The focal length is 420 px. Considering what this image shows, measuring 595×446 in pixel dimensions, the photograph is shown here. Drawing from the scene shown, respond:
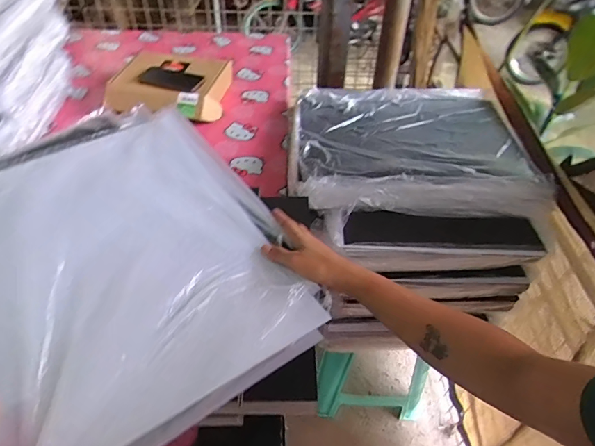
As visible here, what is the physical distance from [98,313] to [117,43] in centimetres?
132.9

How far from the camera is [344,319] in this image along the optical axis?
967mm

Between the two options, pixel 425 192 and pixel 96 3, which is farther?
pixel 96 3

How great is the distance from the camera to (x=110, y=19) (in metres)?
1.61

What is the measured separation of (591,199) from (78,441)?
0.99 meters

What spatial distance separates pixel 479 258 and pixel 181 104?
0.80m

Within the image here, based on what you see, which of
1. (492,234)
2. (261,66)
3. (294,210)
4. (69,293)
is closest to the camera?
(69,293)

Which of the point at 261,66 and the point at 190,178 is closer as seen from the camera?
the point at 190,178

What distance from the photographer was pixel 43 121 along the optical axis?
1040 mm

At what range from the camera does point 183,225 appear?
0.61 metres

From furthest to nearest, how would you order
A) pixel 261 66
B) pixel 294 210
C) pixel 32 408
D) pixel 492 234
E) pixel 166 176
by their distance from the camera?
pixel 261 66 → pixel 492 234 → pixel 294 210 → pixel 166 176 → pixel 32 408

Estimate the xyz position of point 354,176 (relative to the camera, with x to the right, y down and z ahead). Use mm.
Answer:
(115, -94, 857)

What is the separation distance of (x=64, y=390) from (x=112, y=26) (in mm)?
1585

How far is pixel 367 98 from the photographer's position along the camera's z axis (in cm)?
113.1

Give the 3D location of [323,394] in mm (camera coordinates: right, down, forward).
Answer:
(90, 592, 1451)

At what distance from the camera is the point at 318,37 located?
1656 mm

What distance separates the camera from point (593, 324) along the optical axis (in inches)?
31.57

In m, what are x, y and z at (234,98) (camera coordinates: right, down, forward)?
(-0.176, -0.347, 1.179)

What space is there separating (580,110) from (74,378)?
1.78 meters

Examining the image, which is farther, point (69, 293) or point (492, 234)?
point (492, 234)

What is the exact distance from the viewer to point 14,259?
0.56 m

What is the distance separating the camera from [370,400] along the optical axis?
1.42 m

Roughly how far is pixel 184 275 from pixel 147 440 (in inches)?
7.71
